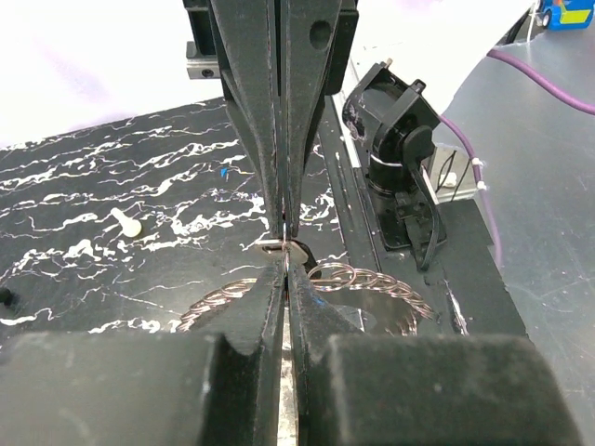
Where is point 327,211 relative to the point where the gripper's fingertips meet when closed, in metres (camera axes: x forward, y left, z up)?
(0.309, -0.048, 0.036)

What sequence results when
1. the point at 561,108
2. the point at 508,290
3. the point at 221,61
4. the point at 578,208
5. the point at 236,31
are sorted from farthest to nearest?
the point at 561,108 > the point at 578,208 > the point at 508,290 > the point at 221,61 > the point at 236,31

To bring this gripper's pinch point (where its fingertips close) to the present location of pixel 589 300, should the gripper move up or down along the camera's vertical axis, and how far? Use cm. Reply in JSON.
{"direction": "down", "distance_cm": 5.5}

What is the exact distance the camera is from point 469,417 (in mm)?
29

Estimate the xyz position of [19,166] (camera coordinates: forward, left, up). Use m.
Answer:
(0.613, 0.463, 0.101)

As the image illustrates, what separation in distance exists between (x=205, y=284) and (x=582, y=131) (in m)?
0.512

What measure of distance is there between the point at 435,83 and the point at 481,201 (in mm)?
170

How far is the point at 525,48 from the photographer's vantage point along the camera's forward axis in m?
0.560

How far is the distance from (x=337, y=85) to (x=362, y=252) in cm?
26.4

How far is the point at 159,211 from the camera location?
504mm

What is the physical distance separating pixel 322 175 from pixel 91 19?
402mm

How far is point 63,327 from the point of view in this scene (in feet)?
1.409

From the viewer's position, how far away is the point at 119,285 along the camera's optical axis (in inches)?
17.66

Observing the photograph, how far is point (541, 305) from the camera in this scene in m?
0.356

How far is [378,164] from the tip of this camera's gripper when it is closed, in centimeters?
29.2

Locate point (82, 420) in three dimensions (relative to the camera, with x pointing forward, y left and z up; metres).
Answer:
(0.029, 0.017, -0.016)

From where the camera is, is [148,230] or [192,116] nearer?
[148,230]

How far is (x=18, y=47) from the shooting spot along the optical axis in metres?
0.541

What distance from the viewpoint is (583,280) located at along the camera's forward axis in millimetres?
362

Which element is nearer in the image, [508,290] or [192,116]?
[508,290]

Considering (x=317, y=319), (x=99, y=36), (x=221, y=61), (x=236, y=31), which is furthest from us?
(x=99, y=36)

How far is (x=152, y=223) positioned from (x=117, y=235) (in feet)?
0.163

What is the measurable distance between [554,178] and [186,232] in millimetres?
459

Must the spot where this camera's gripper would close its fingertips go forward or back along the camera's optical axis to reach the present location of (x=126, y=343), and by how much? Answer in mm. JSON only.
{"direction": "back", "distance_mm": 116}

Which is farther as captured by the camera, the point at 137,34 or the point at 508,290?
the point at 137,34

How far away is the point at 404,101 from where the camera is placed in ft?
1.087

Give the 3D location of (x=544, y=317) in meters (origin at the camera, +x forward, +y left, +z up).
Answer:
(0.349, -0.246, -0.089)
